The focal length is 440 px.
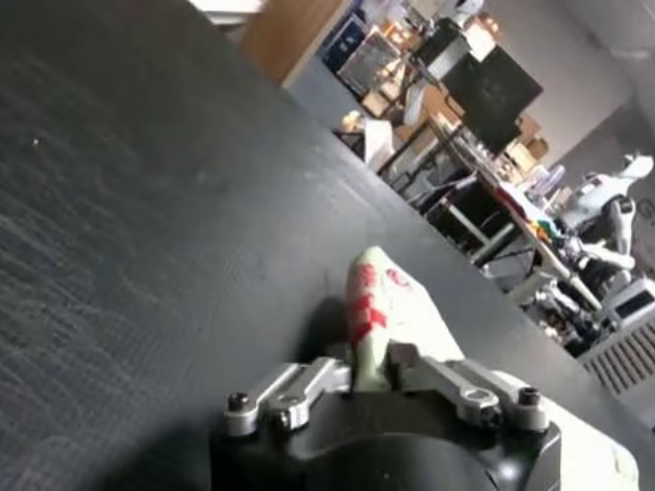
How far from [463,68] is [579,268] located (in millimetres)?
1415

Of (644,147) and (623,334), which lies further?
(644,147)

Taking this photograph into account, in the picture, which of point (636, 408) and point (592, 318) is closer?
point (636, 408)

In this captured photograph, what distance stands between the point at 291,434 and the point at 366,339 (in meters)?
0.092

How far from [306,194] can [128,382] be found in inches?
9.04

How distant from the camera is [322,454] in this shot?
133 mm

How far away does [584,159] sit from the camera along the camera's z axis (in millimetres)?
6465

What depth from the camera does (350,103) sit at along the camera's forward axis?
5.349 m

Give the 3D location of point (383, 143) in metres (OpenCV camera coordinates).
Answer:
(0.420, -0.759, 3.248)

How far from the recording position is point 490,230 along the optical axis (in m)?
3.930

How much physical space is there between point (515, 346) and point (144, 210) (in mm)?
420

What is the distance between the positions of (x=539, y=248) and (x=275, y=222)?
1557 mm

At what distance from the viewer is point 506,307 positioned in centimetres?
56.2

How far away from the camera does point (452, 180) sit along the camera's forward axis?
7.300ft

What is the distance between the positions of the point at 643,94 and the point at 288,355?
7563 millimetres

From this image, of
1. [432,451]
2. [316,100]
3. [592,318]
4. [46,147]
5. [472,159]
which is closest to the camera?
[432,451]

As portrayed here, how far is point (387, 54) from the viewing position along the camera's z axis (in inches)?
226.90

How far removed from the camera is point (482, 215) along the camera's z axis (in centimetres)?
389.0

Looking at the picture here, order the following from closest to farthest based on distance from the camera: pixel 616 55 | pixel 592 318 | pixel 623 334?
pixel 623 334, pixel 592 318, pixel 616 55

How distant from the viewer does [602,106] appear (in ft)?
19.975

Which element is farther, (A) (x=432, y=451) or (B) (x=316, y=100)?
(B) (x=316, y=100)

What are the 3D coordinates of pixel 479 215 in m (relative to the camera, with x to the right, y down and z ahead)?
(1.380, -0.272, 3.897)

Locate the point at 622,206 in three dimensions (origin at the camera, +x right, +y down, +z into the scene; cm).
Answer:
(173.5, -23.2, 246.3)
